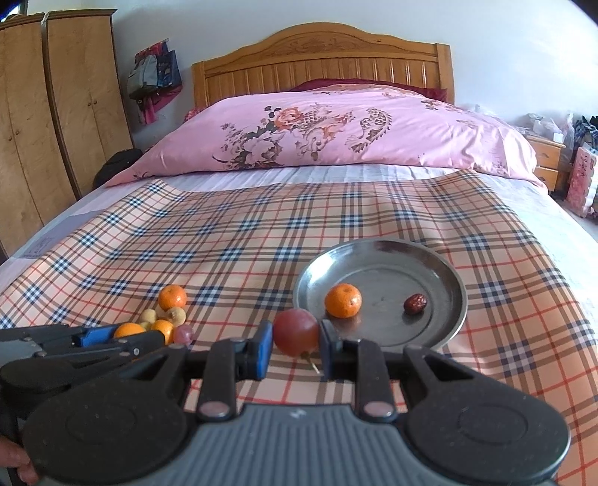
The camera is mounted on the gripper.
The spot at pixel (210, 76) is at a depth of 176 cm.
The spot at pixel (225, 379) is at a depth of 7 cm.
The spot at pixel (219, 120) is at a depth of 86 cm.
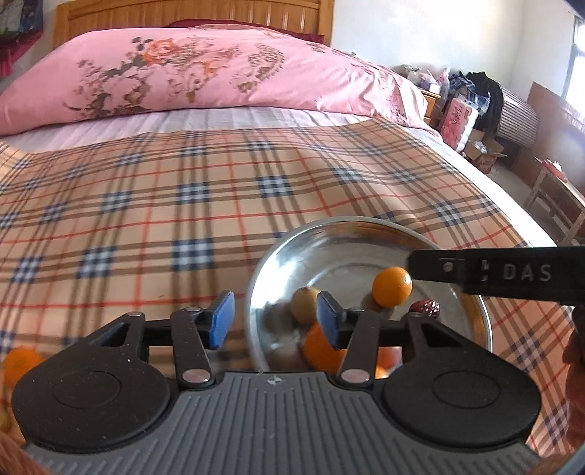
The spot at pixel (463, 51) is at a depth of 171 cm.
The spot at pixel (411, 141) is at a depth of 46 cm.
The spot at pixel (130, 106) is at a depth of 54 cm.
